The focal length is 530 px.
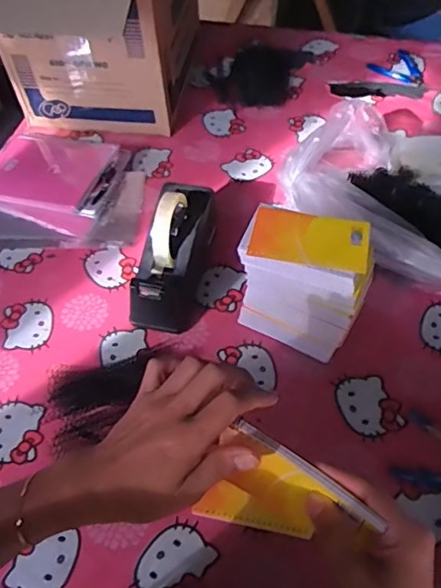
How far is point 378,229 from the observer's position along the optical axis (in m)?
0.712

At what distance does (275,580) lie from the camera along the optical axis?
54.5 cm

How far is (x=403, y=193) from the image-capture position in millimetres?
817

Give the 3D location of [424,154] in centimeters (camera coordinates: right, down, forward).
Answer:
(32.9, -22.5, 86.0)

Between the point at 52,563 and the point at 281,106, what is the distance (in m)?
0.860

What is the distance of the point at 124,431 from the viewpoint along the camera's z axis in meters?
0.388

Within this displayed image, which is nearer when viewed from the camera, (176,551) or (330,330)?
(176,551)

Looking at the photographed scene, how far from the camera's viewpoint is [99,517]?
36.4 centimetres

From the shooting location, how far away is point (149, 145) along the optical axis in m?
0.995

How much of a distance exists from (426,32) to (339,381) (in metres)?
0.891

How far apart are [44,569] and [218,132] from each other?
77.2 cm

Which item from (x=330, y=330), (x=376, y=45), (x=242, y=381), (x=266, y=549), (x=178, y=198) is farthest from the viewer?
(x=376, y=45)

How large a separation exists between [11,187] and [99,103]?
0.721 feet

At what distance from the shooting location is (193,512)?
58.5 centimetres

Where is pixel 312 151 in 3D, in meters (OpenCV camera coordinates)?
(0.138, -0.214, 0.800)

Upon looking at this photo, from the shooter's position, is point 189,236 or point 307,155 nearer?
point 189,236

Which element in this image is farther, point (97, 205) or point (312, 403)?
point (97, 205)

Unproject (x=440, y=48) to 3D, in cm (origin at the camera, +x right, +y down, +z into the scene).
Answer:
(46.9, -52.3, 114.0)

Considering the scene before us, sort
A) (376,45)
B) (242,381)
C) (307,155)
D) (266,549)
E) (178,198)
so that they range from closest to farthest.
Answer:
(242,381) < (266,549) < (178,198) < (307,155) < (376,45)

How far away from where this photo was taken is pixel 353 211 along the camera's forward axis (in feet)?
2.459

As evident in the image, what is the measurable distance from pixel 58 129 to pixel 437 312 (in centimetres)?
74.8

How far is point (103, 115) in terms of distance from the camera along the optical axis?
987mm

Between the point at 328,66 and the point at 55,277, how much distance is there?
0.731m
